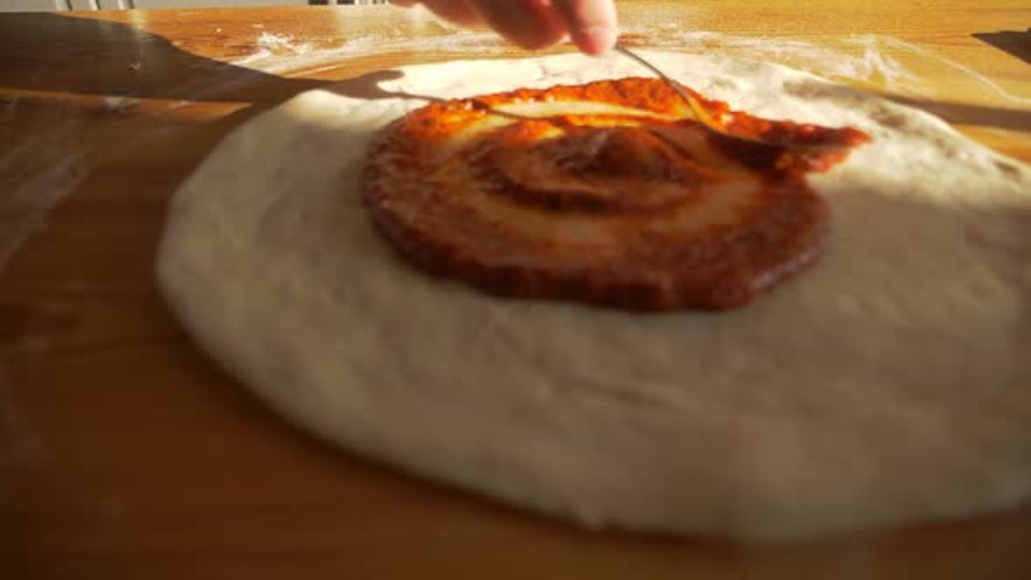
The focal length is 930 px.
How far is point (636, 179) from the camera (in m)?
0.359
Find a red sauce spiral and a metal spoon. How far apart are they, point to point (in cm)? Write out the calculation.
Red sauce spiral: pixel (600, 198), depth ≈ 34.6 cm
Metal spoon: pixel (717, 124), depth ≈ 41.4 cm
Gap in the image plane ≈ 7.0 cm
Depth gap = 41.4 - 34.6 = 6.8 cm
Straight-line distance = sqrt(gap in the image plane^2 + depth gap^2) = sqrt(7.0^2 + 6.8^2) = 9.8 cm
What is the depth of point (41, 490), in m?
0.270
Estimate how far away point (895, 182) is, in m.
0.370
